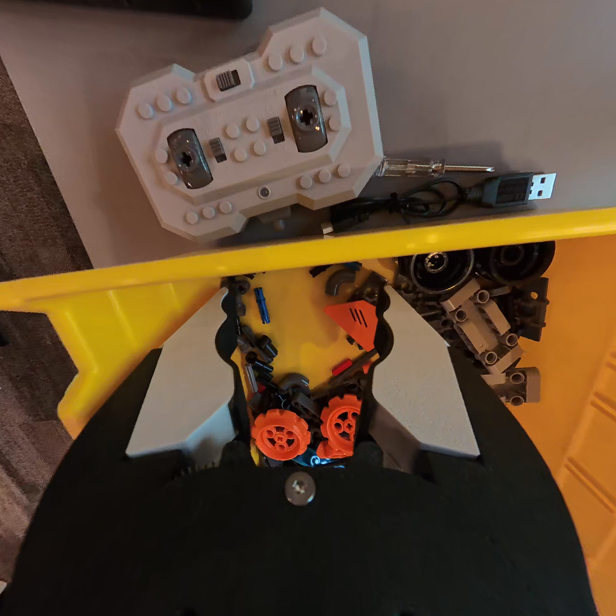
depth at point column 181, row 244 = 152 mm
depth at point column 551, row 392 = 150 mm
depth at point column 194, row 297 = 125 mm
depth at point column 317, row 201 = 114 mm
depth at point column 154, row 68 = 120 mm
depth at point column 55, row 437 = 1218 mm
